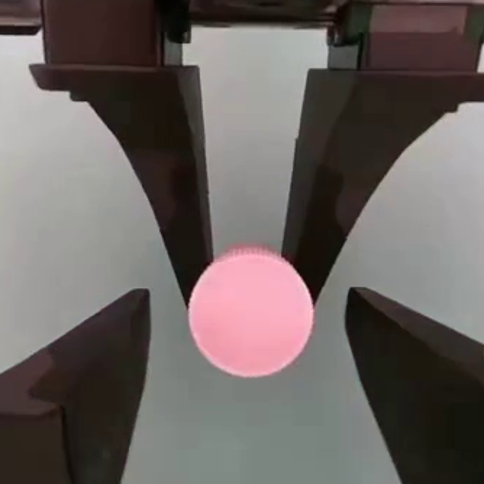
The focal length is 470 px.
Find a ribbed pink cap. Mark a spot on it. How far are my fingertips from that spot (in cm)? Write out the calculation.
Where the fingertips would meet: pixel (247, 304), depth ≈ 10.9 cm
Ribbed pink cap: pixel (249, 309), depth ≈ 10.2 cm
Ahead = object depth - fingertip depth = 10.2 - 10.9 = -0.7 cm
Right of the fingertips ≈ 0.0 cm
Down from the fingertips ≈ 0.0 cm
Distance = √(ahead² + right² + down²) = √((-0.7)² + 0.0² + 0.0²) = 0.7 cm
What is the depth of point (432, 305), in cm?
15.2
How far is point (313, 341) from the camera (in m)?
0.150
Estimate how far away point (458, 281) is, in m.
0.156
